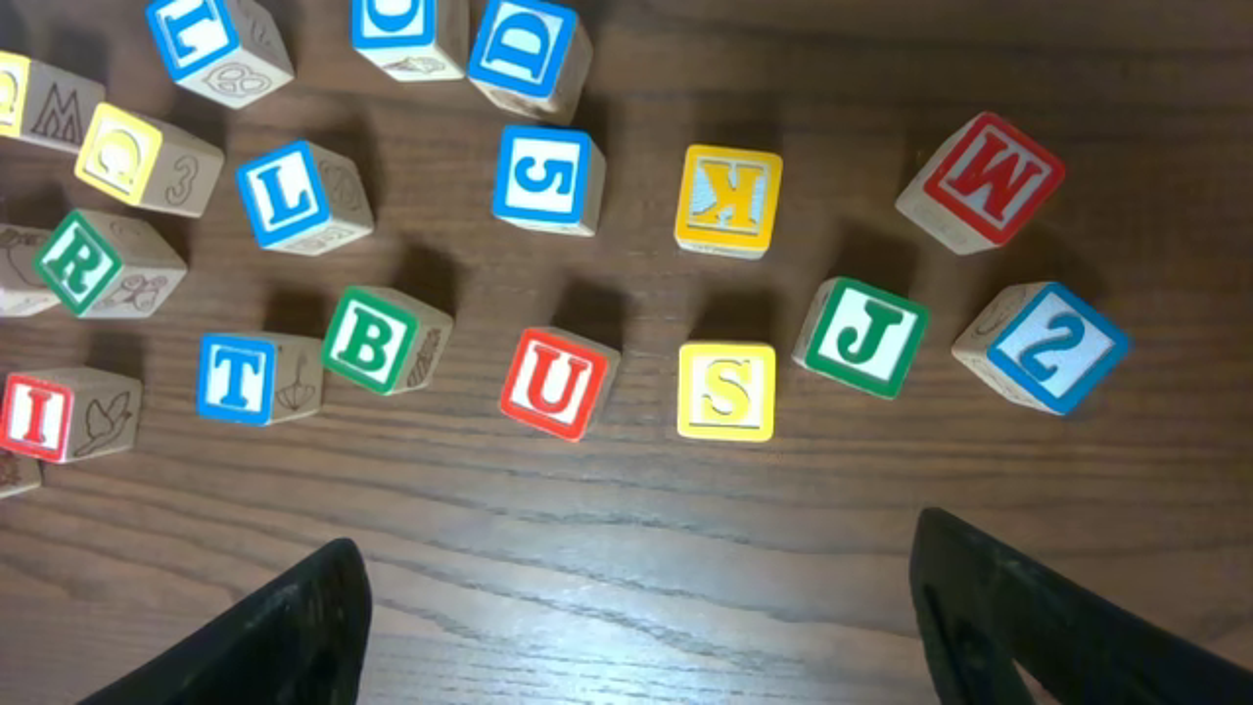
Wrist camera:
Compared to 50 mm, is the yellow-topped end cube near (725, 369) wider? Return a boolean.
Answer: false
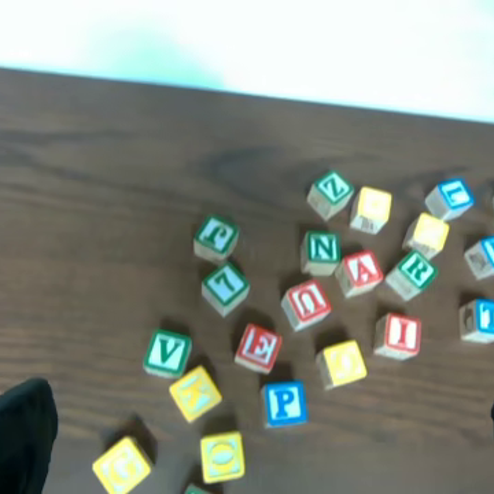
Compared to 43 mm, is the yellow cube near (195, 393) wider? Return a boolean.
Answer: false
